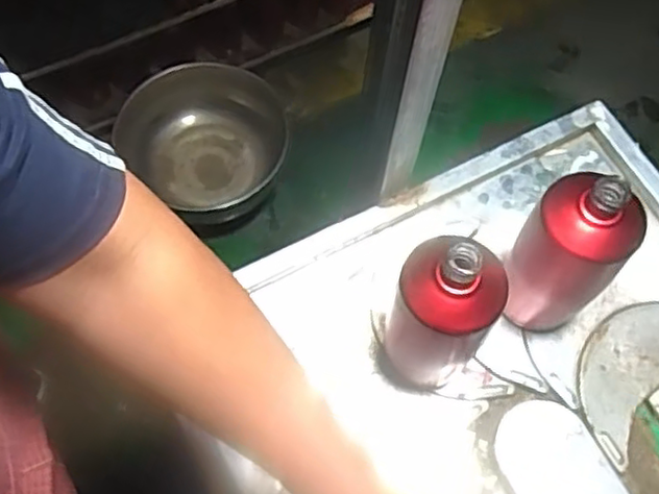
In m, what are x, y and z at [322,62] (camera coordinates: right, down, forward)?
(-0.016, -0.436, 1.665)

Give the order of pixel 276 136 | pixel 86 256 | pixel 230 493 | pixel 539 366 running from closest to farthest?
pixel 86 256 → pixel 230 493 → pixel 539 366 → pixel 276 136

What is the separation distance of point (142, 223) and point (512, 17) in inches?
61.66

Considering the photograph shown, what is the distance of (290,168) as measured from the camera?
1542 mm

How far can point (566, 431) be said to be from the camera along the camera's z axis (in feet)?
2.116

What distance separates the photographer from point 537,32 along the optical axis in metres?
1.745

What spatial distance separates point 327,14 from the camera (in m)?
1.613

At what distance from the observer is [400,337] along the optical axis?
0.632 meters

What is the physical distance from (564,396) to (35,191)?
0.515 metres

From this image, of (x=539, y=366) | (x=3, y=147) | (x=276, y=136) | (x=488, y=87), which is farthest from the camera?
(x=488, y=87)

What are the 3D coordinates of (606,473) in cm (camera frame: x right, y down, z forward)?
(24.4, 20.0, 63.2)

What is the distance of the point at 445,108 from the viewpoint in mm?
1647

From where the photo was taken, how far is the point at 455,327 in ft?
1.669

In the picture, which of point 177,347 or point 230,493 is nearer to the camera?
point 177,347

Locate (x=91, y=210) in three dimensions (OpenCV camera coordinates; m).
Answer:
(-0.117, -0.018, 0.344)

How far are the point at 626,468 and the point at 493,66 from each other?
124.8 cm

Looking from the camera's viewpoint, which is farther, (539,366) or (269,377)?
(539,366)

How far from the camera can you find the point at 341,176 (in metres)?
1.537

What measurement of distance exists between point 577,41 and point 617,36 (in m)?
0.102

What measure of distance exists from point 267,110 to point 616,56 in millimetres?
920

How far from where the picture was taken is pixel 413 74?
1.765 feet

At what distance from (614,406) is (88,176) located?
52.9 cm

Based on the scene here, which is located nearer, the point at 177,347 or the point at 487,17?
the point at 177,347
